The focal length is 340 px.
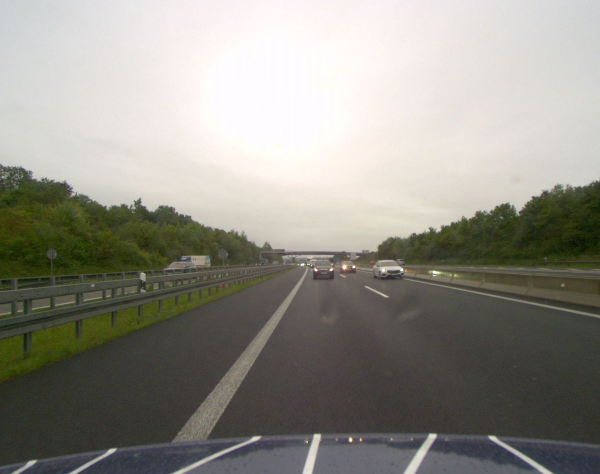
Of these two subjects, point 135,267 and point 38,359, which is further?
point 135,267

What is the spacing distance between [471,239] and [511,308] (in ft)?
241

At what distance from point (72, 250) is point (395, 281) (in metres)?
28.9

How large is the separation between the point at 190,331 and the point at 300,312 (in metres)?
3.56

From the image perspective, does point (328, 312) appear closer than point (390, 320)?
No

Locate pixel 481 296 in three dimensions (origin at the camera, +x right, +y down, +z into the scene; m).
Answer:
(7.54, 2.46, 13.54)

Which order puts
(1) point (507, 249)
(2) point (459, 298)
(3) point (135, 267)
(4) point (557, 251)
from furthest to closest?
1. (1) point (507, 249)
2. (4) point (557, 251)
3. (3) point (135, 267)
4. (2) point (459, 298)

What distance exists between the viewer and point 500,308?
1009cm

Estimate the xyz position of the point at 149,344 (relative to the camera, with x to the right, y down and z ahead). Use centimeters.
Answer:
(-317, 231, 731)

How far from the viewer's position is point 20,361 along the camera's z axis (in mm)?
6130

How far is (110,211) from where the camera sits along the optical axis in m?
81.3

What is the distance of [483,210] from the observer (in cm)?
7686

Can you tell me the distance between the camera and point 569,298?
9.91 metres

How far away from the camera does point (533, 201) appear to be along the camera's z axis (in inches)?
2390

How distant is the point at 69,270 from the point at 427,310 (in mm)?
31277

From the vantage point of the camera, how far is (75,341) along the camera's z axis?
8.81 meters

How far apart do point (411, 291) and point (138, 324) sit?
11993mm

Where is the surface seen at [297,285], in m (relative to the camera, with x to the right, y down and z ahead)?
(-0.05, 3.26, 22.03)

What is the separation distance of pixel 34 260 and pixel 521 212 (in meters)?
70.1

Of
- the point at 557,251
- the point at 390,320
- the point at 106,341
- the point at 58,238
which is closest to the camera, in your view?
the point at 106,341

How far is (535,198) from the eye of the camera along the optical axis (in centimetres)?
6051

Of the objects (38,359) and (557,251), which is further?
(557,251)

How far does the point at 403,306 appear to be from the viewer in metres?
11.4
